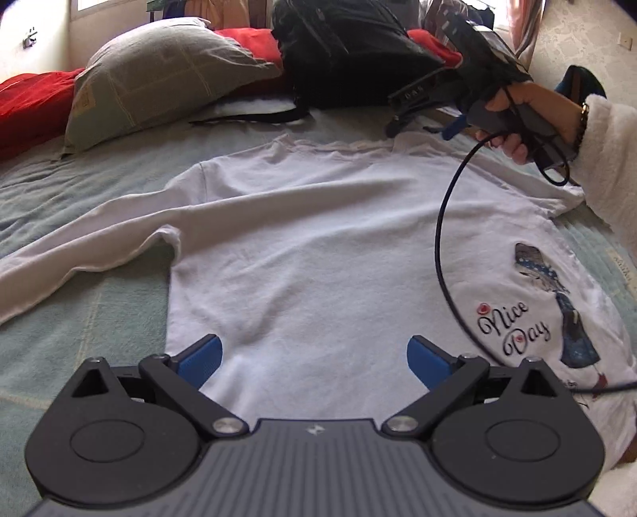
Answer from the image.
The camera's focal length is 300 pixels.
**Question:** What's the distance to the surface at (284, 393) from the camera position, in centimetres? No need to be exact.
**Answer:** approximately 16 centimetres

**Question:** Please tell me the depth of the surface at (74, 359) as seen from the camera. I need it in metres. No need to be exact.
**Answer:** approximately 0.15 metres

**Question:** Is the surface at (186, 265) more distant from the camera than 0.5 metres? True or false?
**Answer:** false

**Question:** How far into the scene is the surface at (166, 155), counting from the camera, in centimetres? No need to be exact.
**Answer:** approximately 36 centimetres

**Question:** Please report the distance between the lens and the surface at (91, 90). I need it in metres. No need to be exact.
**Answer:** approximately 0.37 metres

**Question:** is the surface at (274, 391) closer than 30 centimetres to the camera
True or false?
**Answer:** true

